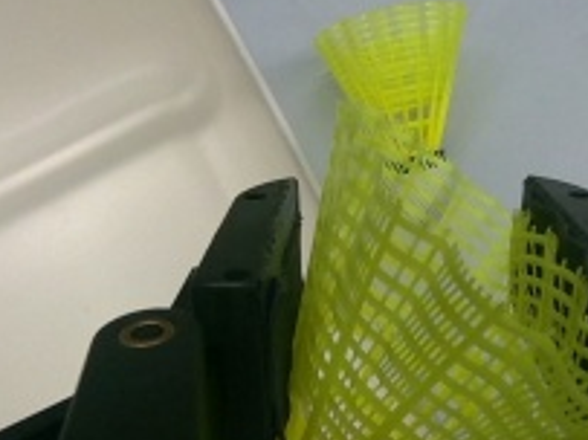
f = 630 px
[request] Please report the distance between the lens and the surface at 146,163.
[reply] about 29 cm
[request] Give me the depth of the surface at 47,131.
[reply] about 30 cm
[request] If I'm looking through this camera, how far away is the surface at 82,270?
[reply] about 28 cm
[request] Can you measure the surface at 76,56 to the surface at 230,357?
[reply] about 26 cm
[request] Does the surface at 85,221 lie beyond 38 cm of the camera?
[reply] no
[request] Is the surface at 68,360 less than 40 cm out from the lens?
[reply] yes
